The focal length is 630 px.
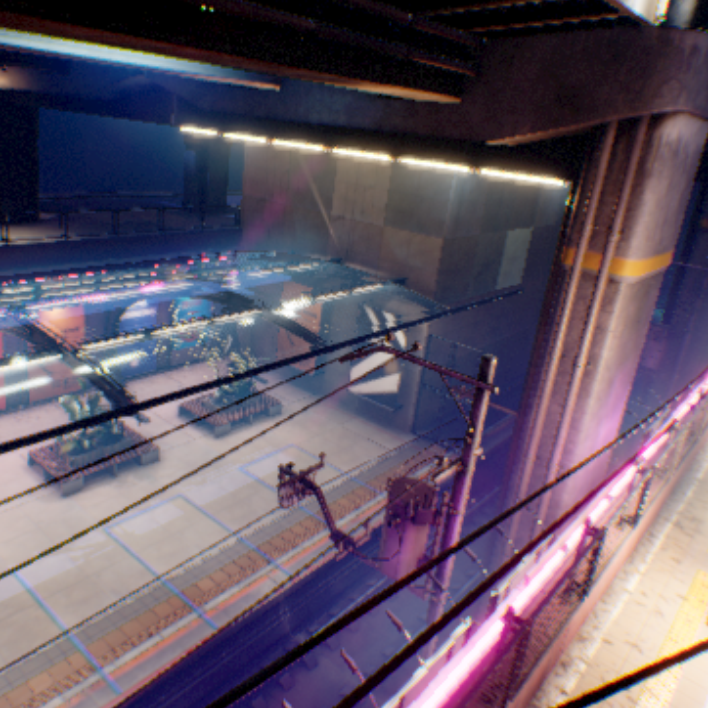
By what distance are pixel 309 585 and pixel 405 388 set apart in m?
11.3

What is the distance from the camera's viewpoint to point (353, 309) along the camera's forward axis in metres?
29.7

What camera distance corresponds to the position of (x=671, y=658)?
107 inches

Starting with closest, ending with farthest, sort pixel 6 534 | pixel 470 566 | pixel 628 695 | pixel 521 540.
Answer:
pixel 628 695, pixel 521 540, pixel 6 534, pixel 470 566

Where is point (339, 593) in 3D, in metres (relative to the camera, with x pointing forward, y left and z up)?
(20.85, 0.58, -7.80)

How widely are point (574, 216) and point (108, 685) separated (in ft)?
49.3

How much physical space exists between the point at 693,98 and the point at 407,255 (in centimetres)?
1581

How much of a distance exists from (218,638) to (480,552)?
1086 cm

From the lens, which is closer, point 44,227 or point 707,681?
point 707,681

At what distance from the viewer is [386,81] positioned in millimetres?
11514

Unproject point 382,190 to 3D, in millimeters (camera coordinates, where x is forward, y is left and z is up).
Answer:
(27410, -1139, 7201)

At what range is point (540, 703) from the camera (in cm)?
886

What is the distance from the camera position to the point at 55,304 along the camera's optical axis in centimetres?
1854

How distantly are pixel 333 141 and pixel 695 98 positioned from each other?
8.99 meters

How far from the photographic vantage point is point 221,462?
24552 millimetres

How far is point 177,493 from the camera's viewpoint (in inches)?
873

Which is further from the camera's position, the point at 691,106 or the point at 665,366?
the point at 665,366

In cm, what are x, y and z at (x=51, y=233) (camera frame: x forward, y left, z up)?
(3093, 1573, 625)

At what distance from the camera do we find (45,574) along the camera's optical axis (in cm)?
1759

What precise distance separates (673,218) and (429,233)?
515 inches

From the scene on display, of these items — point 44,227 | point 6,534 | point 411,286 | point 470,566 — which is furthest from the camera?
point 44,227

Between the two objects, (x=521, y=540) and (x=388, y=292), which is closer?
(x=521, y=540)

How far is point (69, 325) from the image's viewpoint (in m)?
26.5
